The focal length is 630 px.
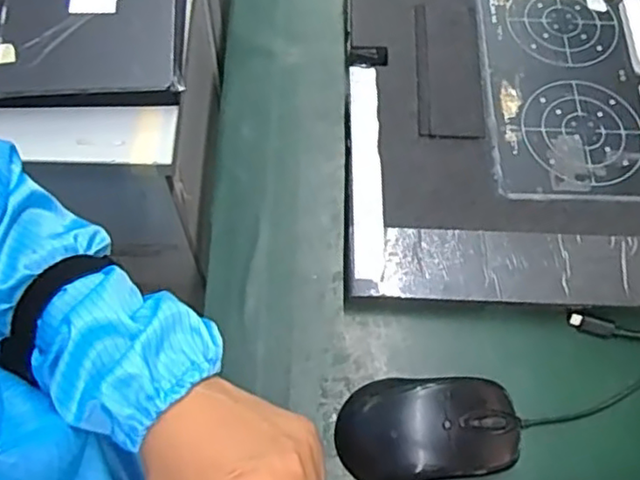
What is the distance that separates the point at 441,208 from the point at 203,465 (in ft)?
0.728

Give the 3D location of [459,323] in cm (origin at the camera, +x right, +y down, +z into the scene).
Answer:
(9.7, 5.7, 43.9)

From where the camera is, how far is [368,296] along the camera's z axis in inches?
16.40

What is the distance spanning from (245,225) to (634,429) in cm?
29.0

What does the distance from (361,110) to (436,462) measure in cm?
24.6

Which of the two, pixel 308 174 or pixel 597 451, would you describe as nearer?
pixel 597 451

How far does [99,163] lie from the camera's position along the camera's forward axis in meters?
0.598

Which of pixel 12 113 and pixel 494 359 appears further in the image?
pixel 12 113

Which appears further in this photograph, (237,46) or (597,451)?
(237,46)

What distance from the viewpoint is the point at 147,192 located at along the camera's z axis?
2.174 ft

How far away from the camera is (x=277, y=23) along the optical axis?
524mm

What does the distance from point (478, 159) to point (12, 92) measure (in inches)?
16.85

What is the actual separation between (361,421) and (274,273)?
114 millimetres

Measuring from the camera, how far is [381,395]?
40.0 centimetres

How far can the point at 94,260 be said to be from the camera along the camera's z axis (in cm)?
43.6

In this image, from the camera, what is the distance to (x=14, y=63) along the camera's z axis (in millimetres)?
597

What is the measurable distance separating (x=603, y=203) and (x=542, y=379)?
12.9 centimetres

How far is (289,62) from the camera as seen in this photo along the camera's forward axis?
50.8 cm

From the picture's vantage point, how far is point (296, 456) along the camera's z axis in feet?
1.144

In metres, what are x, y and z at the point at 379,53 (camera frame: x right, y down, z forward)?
(0.048, -0.148, 0.489)

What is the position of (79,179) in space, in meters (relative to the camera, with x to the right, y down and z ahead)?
(-0.234, -0.060, 0.618)

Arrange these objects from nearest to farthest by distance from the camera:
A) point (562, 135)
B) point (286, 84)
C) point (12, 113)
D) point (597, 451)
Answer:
point (597, 451) → point (562, 135) → point (286, 84) → point (12, 113)

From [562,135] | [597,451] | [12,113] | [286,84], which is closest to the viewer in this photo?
[597,451]
